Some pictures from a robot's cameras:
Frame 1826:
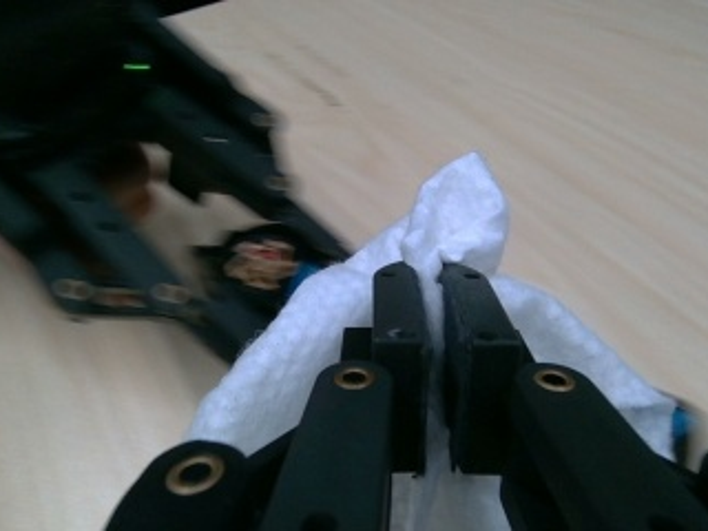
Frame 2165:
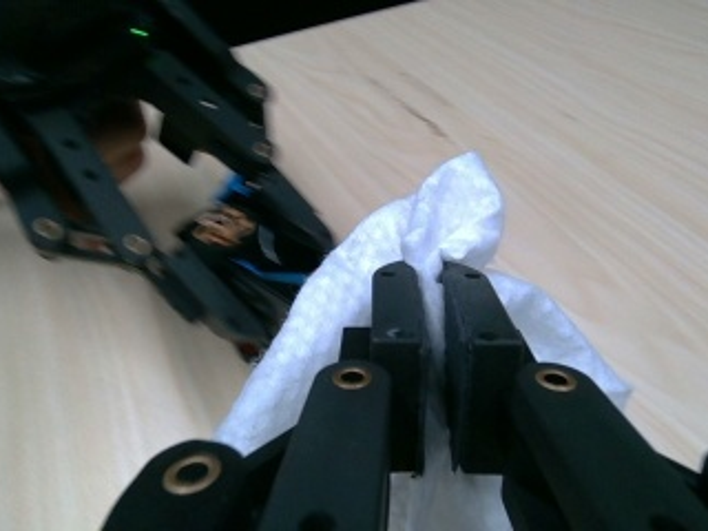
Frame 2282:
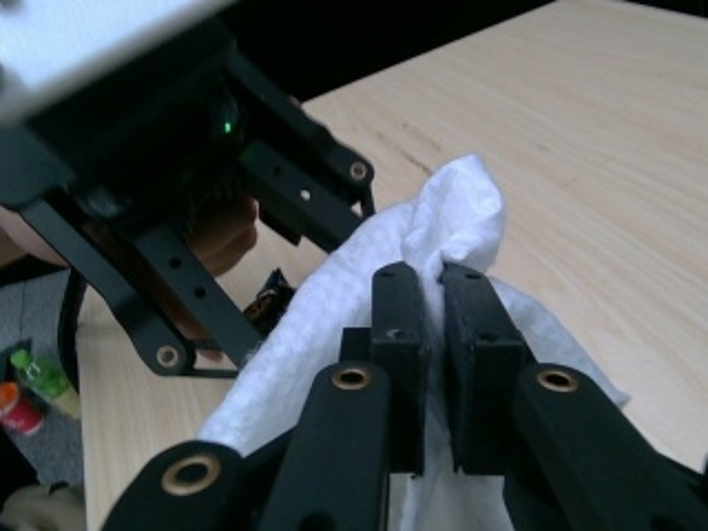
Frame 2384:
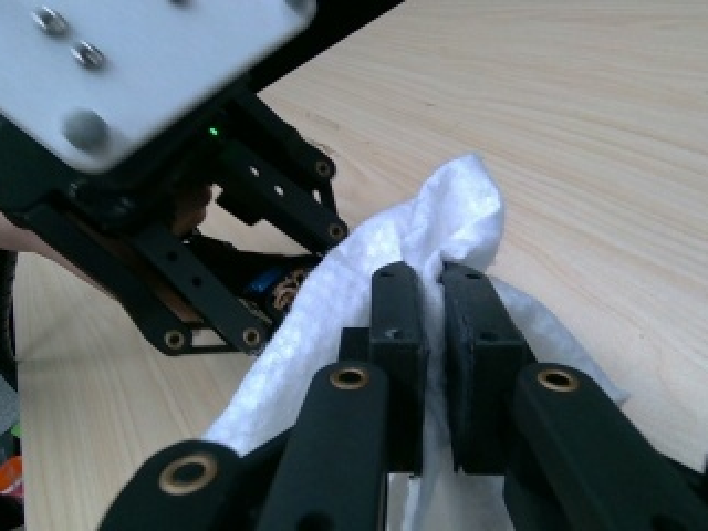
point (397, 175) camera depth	32 cm.
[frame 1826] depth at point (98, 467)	17 cm.
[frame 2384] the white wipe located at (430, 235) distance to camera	10 cm.
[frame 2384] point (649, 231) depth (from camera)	22 cm.
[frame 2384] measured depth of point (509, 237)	25 cm.
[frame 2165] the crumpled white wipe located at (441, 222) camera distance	12 cm.
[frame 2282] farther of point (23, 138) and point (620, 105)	Point (620, 105).
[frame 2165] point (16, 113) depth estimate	14 cm.
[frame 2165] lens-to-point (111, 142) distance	19 cm.
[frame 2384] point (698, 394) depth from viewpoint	16 cm.
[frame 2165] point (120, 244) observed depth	14 cm.
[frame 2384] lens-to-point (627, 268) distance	21 cm.
